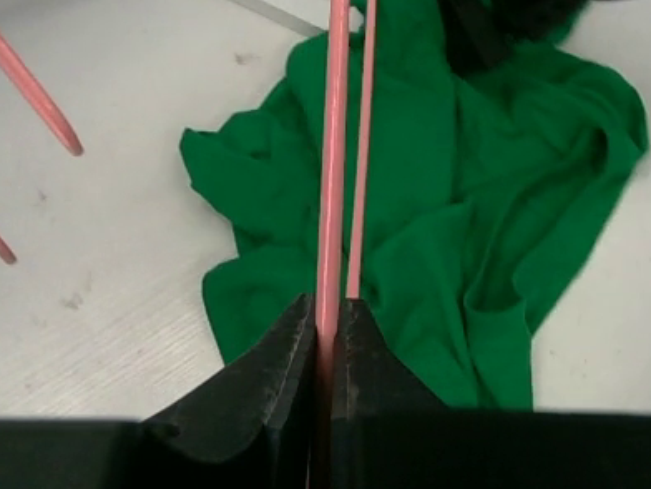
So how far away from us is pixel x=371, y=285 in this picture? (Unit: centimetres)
I'd estimate 44.3 centimetres.
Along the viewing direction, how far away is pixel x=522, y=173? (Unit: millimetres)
The depth is 491 millimetres.
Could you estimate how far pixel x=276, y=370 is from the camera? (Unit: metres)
Around 0.099 metres.
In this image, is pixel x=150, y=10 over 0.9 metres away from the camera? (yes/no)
no
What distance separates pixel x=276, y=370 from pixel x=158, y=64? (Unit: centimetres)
Roughly 49.5 centimetres.
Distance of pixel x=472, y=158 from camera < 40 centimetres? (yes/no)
no
